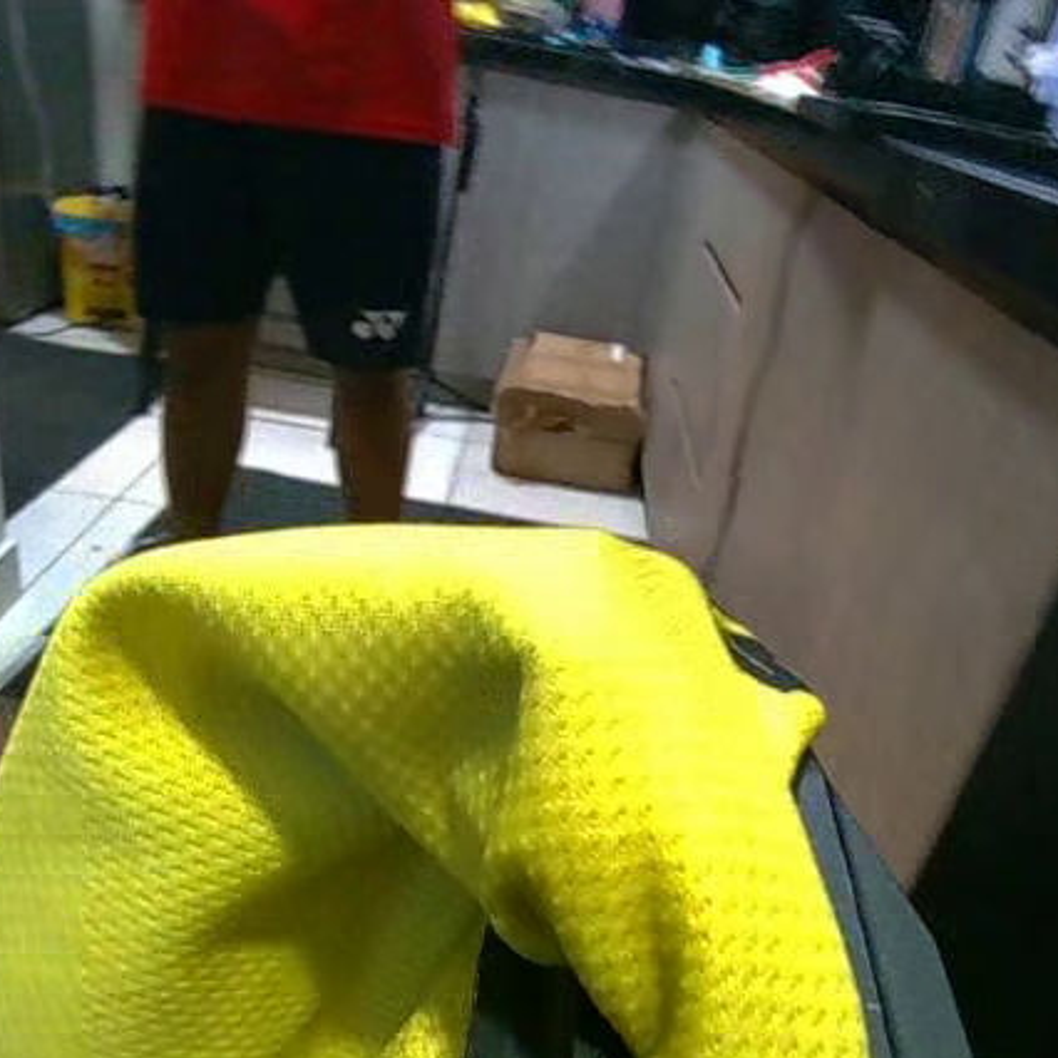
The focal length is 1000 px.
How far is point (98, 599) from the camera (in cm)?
7.7
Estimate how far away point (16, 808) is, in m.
0.086
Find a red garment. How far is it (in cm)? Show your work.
Pixel: (363, 68)
Edges: (145, 72), (455, 72)
Size in the image = 455 - 145 = 310 px
True size: about 31.1 cm
Depth = focal length * true size / size in the image = 1000 * 31.1 / 310 = 100.3 cm
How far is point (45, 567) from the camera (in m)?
1.384
